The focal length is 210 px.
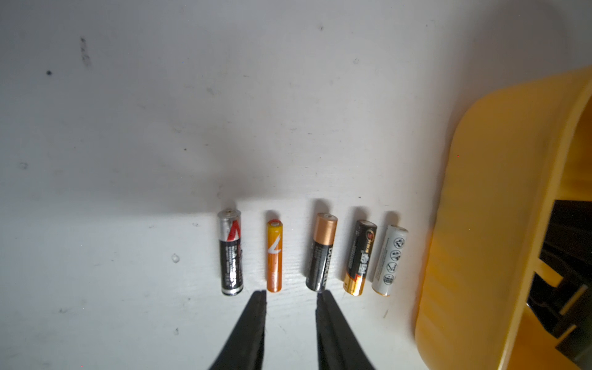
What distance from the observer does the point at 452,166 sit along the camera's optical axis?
0.153 m

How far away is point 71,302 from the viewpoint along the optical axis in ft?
0.383

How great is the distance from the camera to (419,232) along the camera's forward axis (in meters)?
0.167

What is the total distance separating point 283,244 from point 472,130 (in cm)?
14.5

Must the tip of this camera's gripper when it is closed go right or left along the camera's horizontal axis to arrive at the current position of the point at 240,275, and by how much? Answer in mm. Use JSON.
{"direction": "left", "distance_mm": 32}

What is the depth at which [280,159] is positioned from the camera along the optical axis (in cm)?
13.0

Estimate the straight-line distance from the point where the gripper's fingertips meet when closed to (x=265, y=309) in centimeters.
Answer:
1.3

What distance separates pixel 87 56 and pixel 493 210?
232mm

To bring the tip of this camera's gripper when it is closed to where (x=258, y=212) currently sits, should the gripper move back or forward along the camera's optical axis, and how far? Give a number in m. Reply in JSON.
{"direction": "forward", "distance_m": 0.038}

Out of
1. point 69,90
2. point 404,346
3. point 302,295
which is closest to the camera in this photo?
point 69,90

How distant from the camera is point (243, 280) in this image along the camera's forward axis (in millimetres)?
139

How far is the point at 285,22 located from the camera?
0.117 meters

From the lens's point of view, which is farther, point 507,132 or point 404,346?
point 404,346

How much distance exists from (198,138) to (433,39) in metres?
0.164

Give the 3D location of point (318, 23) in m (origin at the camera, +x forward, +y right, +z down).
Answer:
(0.121, 0.015, -0.086)

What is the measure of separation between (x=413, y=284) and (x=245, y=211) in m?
0.153

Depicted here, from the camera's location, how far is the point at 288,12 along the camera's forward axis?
11.6cm

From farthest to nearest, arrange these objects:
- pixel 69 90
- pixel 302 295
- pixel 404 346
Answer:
1. pixel 404 346
2. pixel 302 295
3. pixel 69 90

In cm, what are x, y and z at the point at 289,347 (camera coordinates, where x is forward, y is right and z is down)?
(15.7, -0.3, 11.8)

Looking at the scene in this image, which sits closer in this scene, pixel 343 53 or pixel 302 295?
pixel 343 53

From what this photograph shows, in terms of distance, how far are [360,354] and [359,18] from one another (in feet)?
0.511

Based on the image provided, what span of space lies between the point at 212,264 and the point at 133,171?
0.221 feet

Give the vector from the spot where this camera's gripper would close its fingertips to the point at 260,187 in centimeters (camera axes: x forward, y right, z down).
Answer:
(3.5, -2.1, -4.7)

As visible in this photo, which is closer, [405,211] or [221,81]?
[221,81]

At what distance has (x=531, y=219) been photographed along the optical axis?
10.5 cm

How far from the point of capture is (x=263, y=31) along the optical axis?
0.115 m

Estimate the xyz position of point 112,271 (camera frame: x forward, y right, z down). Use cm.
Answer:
(11.9, -10.4, 4.8)
